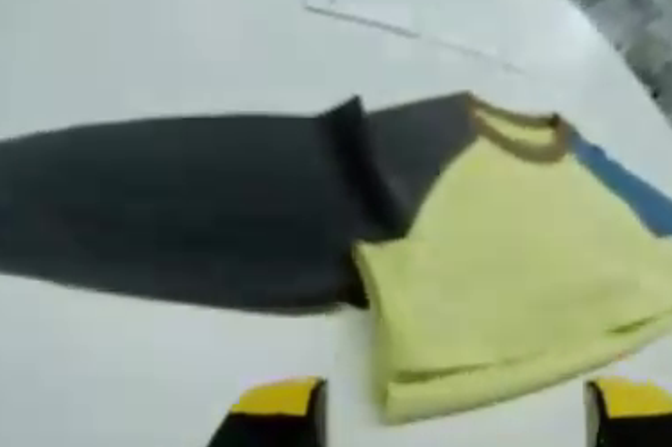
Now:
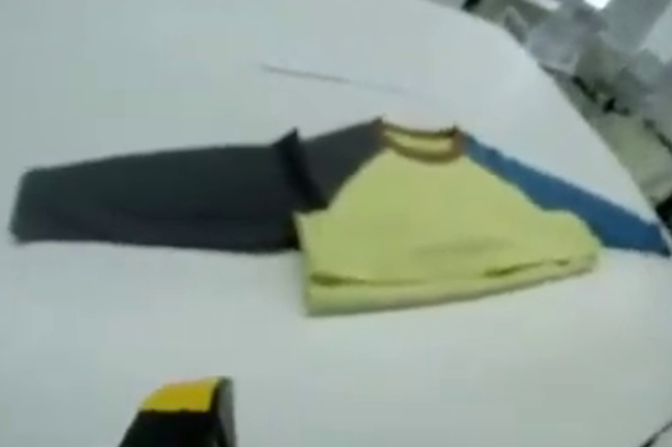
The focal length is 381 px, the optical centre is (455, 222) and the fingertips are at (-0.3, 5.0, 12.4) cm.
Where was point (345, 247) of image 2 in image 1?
[440, 307]
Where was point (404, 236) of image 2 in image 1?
[516, 282]
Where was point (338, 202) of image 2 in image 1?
[421, 225]
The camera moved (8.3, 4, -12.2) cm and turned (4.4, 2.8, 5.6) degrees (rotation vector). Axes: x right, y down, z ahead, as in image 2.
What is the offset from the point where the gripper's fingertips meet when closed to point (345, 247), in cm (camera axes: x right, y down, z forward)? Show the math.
In image 1: (440, 307)
Lens distortion: small
Corrected for the turn = (440, 307) rotated by (-4.4, -2.8, -5.6) degrees = (431, 341)
Shift in y = 341 − 247 = 94 px
Pixels from centre = 341 − 222 = 119 px
Depth = (focal length × move down − pixels from centre × move ahead) / shift = (381 × 4 − 119 × (-12.2)) / 94 = (1524 − (-1451.8)) / 94 = 2975.8 / 94 = 31.7 cm
Right of the camera ≈ -9.4 cm
Down from the camera ≈ 2.1 cm
From the fingertips = (right, down, depth) − fingertips = (-9.4, 2.1, 31.7) − (-0.3, 5.0, 12.4) = (-9.1, -2.9, 19.3) cm
Between the fingers? no
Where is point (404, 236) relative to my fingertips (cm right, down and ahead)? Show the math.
In image 1: (516, 282)
Lens distortion: small
Corrected for the turn = (516, 282) rotated by (-4.4, -2.8, -5.6) degrees = (505, 306)
Shift in x = 505 − 404 = 101 px
Pixels from centre = 505 − 455 = 50 px
Depth = (focal length × move right − pixels from centre × move ahead) / shift = (381 × 8.3 − 50 × (-12.2)) / 101 = (3162.3 − (-610)) / 101 = 3772.3 / 101 = 37.3 cm
Right of the camera = (x − centre x) × depth / focal length = (404 − 455) × 37.3 / 381 = -5.0 cm
Down from the camera = (y − centre y) × depth / focal length = (236 − 222) × 37.3 / 381 = 1.4 cm
From the fingertips = (right, down, depth) − fingertips = (-5.0, 1.4, 37.3) − (-0.3, 5.0, 12.4) = (-4.7, -3.6, 24.9) cm
Between the fingers? no
